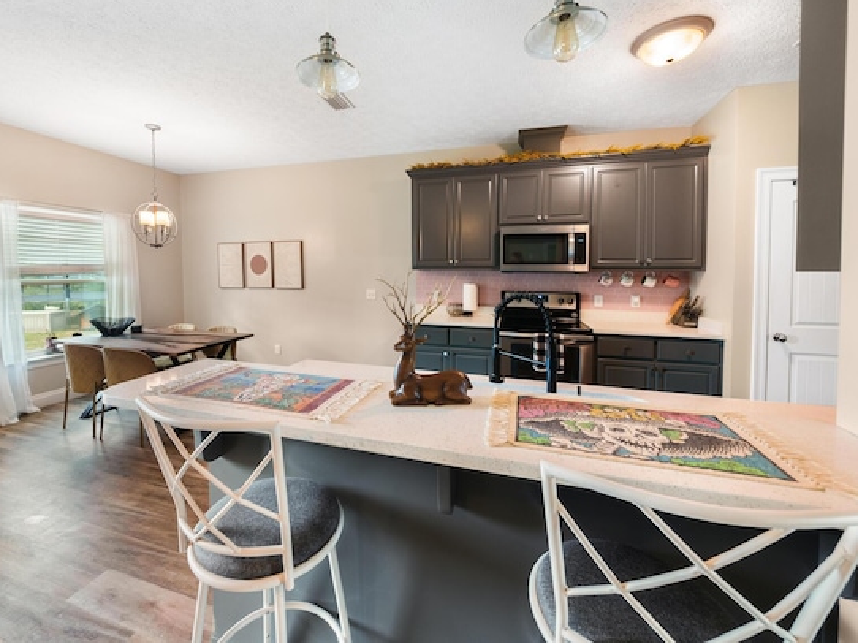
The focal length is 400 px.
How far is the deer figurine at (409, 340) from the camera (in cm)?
122.0
